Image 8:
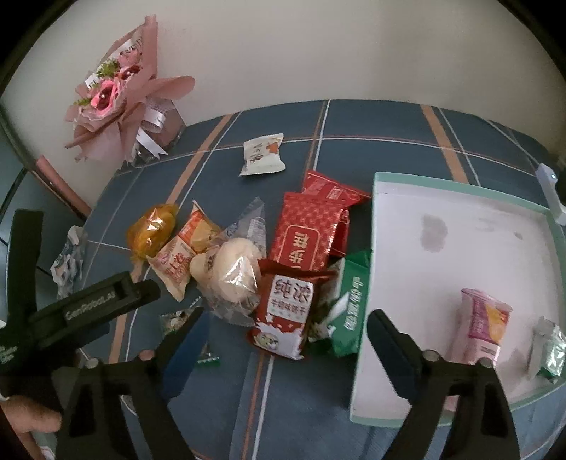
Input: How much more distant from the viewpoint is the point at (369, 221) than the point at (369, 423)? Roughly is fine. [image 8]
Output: Around 109 mm deeper.
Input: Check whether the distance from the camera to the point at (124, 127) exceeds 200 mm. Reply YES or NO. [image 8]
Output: YES.
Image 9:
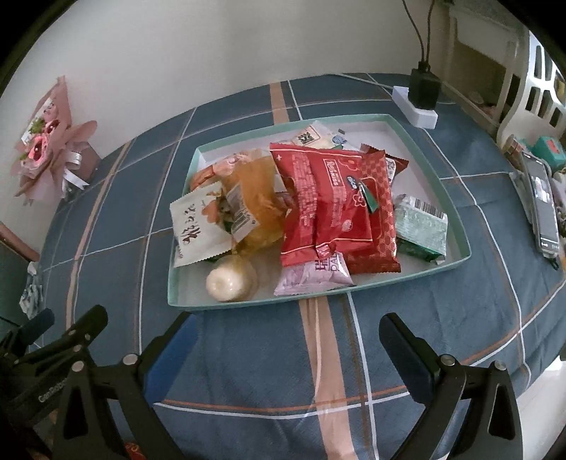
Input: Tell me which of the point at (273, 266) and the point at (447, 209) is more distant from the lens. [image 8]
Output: The point at (447, 209) is the more distant one.
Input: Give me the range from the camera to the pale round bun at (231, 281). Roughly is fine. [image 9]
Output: Its depth is about 168 mm.
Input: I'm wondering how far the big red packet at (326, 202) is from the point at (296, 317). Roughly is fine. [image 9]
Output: Around 103 mm, point to point.
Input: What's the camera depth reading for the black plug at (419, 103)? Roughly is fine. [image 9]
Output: Maybe 242 mm.
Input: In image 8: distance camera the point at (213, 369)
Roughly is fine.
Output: Looks like 180 mm.
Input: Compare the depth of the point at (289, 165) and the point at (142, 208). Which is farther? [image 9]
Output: Farther: the point at (142, 208)
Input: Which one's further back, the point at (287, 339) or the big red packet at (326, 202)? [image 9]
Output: I'd go with the point at (287, 339).
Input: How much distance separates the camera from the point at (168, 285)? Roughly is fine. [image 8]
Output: Roughly 221 mm from the viewpoint.
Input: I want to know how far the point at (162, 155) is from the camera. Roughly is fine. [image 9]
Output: It's roughly 348 mm from the lens.
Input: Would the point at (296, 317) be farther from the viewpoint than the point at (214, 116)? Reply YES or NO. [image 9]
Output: NO.
